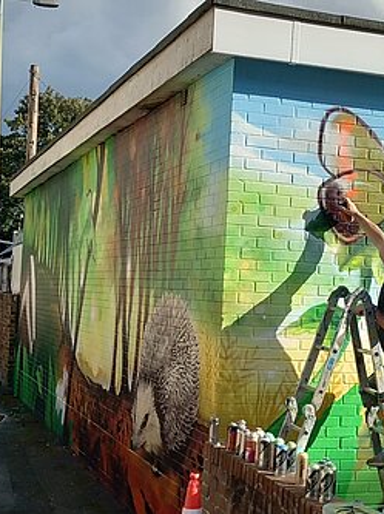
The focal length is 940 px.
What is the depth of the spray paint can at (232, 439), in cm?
559.4
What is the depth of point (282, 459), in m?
5.016
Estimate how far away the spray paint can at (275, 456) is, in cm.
503.9
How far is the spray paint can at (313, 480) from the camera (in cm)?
446.1
